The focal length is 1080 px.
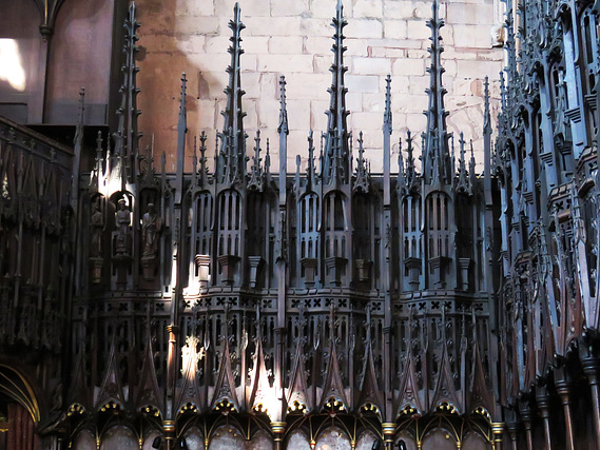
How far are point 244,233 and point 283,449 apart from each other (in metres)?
3.21

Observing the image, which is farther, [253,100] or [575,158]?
[253,100]

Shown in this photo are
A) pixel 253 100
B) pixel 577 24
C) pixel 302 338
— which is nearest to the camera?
pixel 577 24

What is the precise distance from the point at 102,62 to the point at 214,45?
8.59 ft

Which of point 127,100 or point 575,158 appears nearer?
point 575,158

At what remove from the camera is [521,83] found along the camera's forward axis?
47.7 ft

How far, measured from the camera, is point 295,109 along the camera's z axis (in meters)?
19.9

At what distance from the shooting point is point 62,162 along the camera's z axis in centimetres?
1671

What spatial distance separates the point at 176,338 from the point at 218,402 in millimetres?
1173

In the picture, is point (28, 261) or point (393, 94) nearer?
point (28, 261)

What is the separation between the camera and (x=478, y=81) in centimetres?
2019

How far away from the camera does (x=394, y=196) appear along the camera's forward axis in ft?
54.3

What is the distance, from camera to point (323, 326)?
15.7m

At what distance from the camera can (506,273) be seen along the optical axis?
604 inches

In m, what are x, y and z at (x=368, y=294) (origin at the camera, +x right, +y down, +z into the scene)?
(1.02, 1.03, 16.02)

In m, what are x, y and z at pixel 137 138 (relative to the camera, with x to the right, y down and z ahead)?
(-2.57, -1.37, 17.12)

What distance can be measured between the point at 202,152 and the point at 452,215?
3.97m

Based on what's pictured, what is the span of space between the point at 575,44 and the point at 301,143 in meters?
8.51

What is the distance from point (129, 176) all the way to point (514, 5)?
25.5 ft

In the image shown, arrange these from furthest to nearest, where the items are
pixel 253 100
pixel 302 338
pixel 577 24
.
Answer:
pixel 253 100 > pixel 302 338 > pixel 577 24

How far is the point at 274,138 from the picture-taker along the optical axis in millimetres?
19709

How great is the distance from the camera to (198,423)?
15633 mm

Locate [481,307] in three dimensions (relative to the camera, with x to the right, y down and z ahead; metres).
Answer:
(2.66, 1.21, 15.86)
